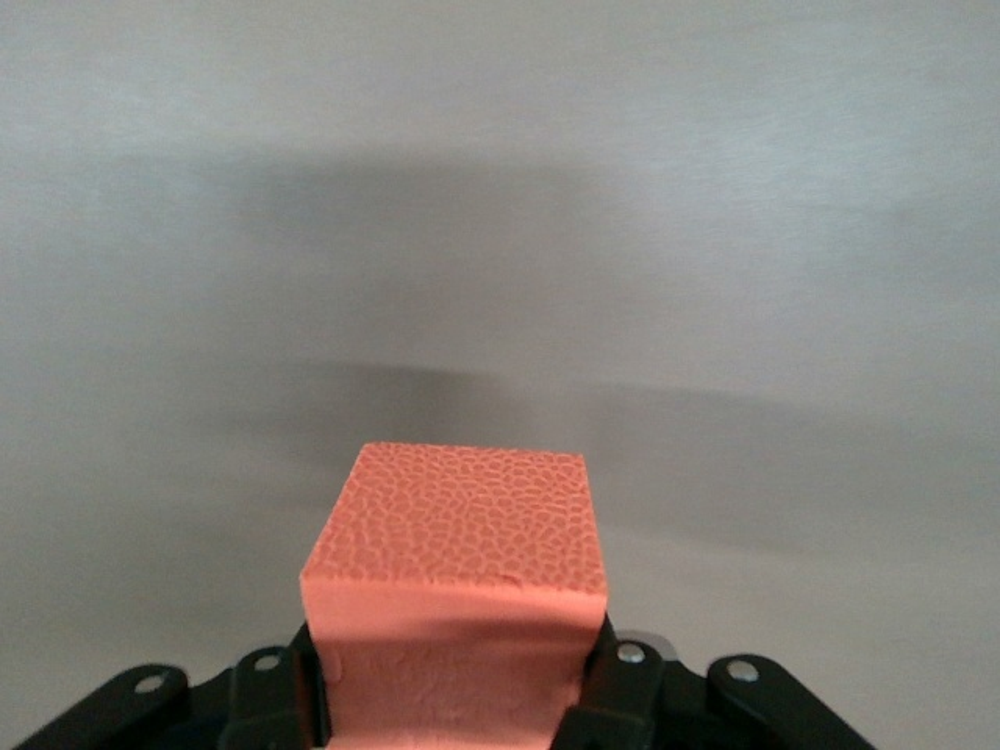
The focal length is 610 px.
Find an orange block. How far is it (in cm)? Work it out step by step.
Pixel: (457, 586)
Edges: (303, 596), (607, 596)
Size in the image = 607 - 303 = 304 px
True size ≈ 5.7 cm
Depth = focal length · true size / size in the image = 610 · 5.7 / 304 = 11.4 cm
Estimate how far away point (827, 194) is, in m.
0.218
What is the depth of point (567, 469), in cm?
14.9
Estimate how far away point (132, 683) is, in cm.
10.3
